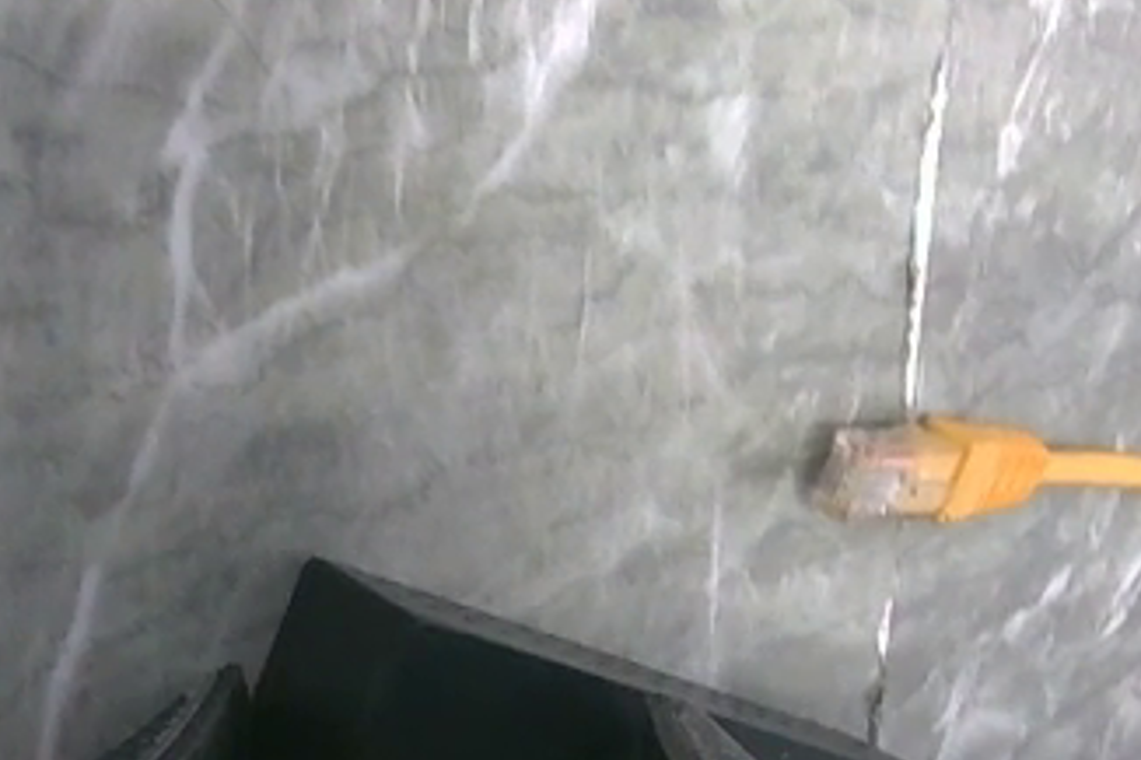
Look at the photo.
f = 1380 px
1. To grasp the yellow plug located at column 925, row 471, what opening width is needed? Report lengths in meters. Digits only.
0.014
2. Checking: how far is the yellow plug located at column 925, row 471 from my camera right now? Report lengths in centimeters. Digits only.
19.1
